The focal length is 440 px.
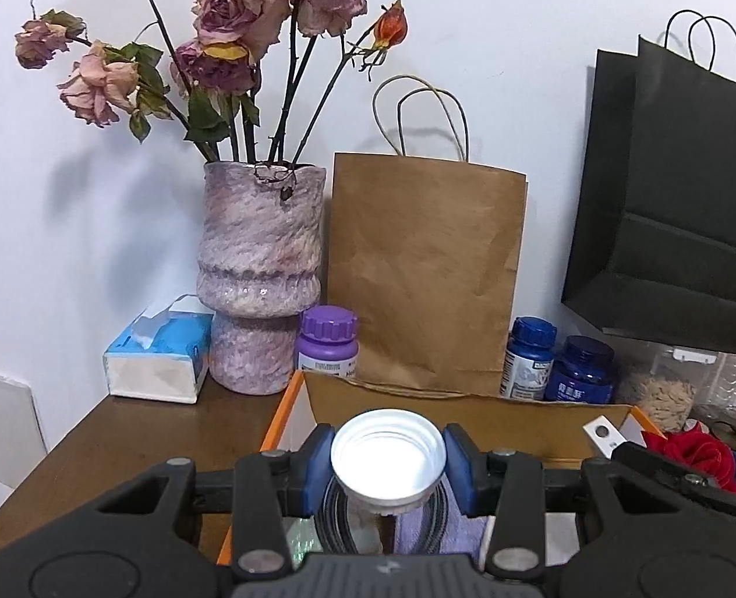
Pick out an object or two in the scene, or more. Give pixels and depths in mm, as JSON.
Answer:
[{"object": "brown paper bag", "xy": [427, 271], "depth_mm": 431}, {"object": "mottled purple vase", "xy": [258, 276], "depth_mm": 392}, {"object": "dark brown wooden table", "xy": [120, 434], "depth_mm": 340}, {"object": "blue tissue box", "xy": [158, 358], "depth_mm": 389}]

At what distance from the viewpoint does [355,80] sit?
45.0 cm

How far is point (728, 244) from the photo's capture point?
356 millimetres

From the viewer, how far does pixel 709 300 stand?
0.372 metres

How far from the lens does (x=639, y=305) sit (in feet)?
1.252

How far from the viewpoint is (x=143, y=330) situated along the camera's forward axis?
1.296ft

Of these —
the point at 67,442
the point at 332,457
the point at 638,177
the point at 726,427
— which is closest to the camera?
the point at 332,457

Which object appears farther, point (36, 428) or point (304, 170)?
point (36, 428)

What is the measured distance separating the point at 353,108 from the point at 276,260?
0.671 feet

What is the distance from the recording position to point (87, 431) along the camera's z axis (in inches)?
13.10

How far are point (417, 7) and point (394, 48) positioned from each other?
61 mm

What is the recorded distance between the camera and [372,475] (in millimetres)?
125

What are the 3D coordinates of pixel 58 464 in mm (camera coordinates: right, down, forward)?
(-268, 135, 281)

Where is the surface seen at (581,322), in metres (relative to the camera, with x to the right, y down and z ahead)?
(0.273, 0.028, 0.508)

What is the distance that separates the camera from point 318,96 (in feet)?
1.499

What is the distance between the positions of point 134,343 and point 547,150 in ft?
1.646

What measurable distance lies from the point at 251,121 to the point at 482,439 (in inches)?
13.67

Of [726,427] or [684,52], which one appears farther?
[726,427]
